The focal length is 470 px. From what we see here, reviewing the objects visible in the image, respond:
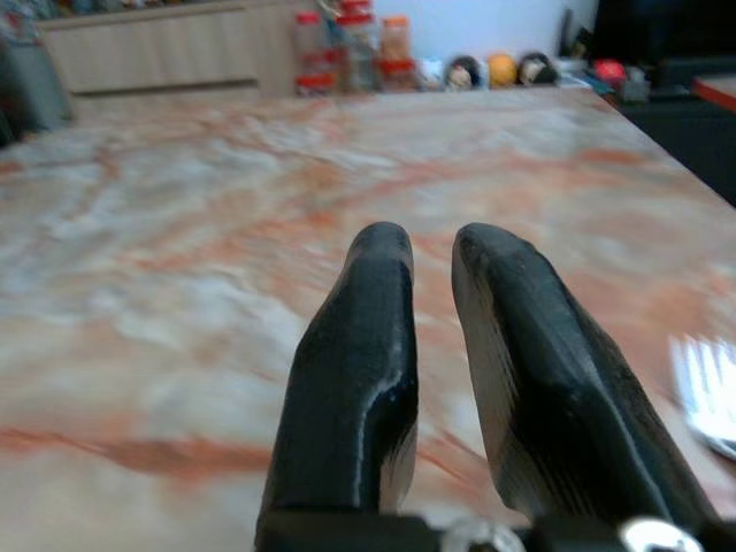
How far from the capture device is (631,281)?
276mm

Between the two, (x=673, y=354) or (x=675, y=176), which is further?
(x=675, y=176)

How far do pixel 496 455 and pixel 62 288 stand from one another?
339mm

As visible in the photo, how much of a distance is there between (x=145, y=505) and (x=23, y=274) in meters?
0.254

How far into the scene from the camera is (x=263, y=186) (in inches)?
18.22

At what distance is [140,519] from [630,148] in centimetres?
51.4

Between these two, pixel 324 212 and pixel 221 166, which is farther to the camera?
pixel 221 166

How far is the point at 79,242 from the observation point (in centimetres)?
38.6

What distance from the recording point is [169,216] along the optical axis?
1.364 ft

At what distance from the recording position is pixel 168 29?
1.128m

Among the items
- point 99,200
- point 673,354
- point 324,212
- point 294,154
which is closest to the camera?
point 673,354

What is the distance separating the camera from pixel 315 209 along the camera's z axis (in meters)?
0.401

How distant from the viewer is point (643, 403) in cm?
6.4

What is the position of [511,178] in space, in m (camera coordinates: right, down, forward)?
(0.132, -0.083, 0.431)

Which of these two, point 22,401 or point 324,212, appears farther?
point 324,212

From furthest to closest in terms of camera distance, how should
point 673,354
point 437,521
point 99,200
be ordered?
point 99,200, point 673,354, point 437,521

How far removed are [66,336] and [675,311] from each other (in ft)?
1.122

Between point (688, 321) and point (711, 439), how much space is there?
0.261 ft

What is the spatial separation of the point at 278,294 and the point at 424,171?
9.21 inches

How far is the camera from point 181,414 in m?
0.213

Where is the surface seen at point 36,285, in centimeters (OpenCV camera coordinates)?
(-23.4, 1.2, 32.8)

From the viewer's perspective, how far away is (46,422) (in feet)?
0.709

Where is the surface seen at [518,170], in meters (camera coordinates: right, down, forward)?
(0.144, -0.094, 0.448)
